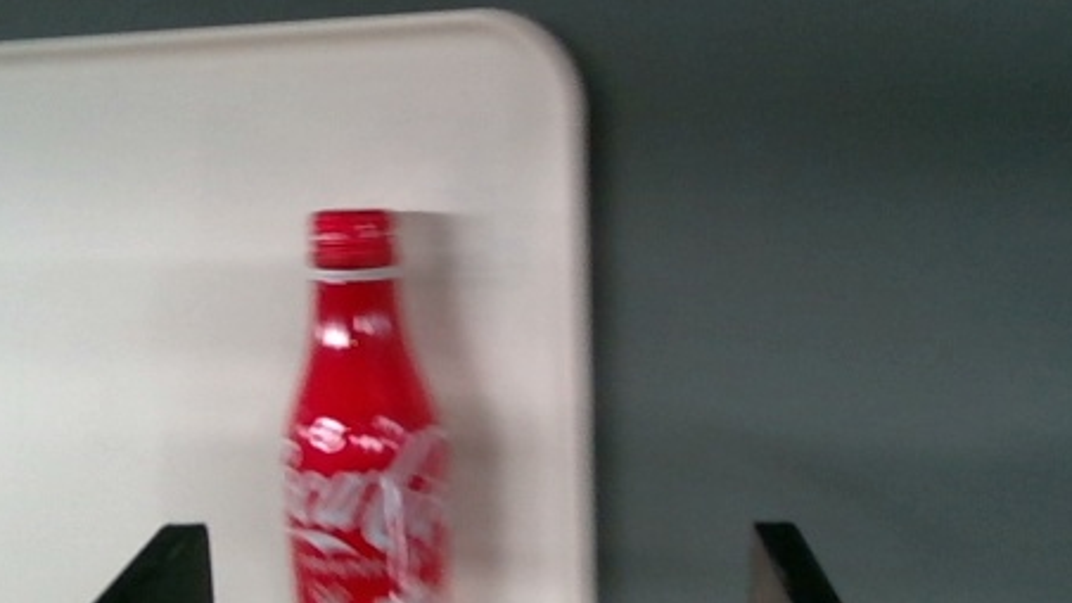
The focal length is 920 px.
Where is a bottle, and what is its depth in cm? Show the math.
Pixel: (368, 487)
Edge pixels: (285, 504), (444, 500)
Span in the image = sqrt((444 - 285)^2 + (504 - 500)^2) = 159 px
Physical span ≈ 5.1 cm
Distance from the camera = focal length * physical span / span in the image = 920 * 5.1 / 159 = 29.5 cm
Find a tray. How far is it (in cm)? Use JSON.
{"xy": [20, 369], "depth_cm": 36.6}
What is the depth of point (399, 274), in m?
0.322
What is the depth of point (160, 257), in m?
0.352
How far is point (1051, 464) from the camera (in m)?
0.293
